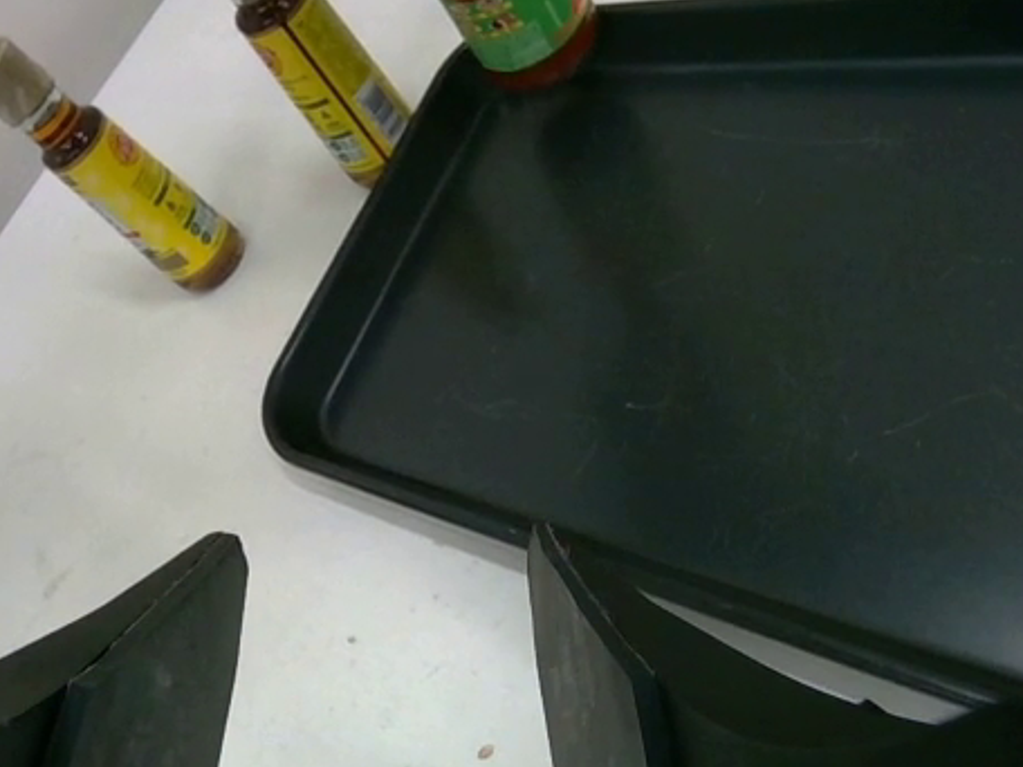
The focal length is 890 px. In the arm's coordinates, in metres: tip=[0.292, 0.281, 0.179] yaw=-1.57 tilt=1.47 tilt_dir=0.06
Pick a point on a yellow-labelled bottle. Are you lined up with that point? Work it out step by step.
Yellow-labelled bottle: pixel (169, 223)
Where the gripper would land if lowered straight down: (655, 748)
Offset right in the picture ≈ -0.187 m
Offset up in the picture ≈ 0.265 m
Picture right, in the arm's axes = (cos(yaw), sin(yaw)) = (cos(-1.57), sin(-1.57)) = (0.001, -1.000)
Picture up, in the arm's axes = (-sin(yaw), cos(yaw)) = (1.000, 0.001)
Move = offset right × picture right + offset up × picture up = -0.187 × (0.001, -1.000) + 0.265 × (1.000, 0.001) = (0.265, 0.187) m
Target = tip + move = (0.292, 0.281) + (0.265, 0.187) = (0.557, 0.468) m
Distance to move = √(0.265² + 0.187²) = 0.324 m
Lined up (within 0.02 m)? 0.324 ≥ 0.02, so no
